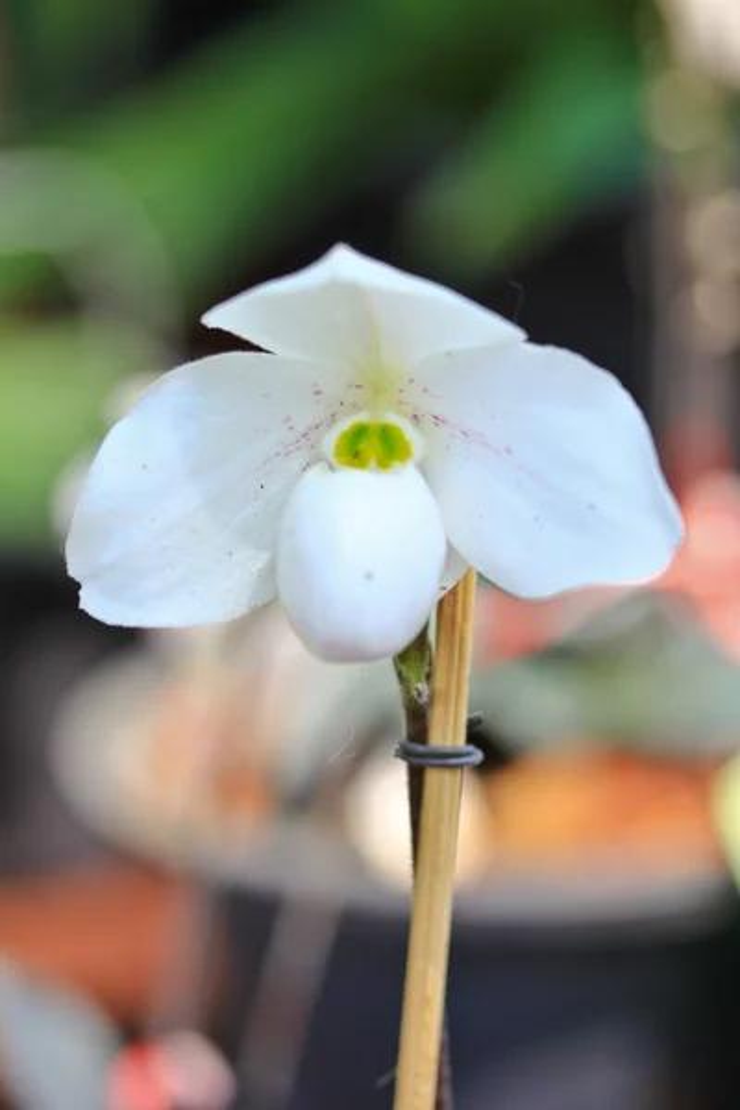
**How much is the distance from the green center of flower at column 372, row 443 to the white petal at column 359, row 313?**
17 mm

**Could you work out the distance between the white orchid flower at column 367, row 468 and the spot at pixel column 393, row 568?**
17 mm

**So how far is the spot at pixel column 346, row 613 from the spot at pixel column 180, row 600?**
25 mm

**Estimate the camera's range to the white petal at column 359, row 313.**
247 mm

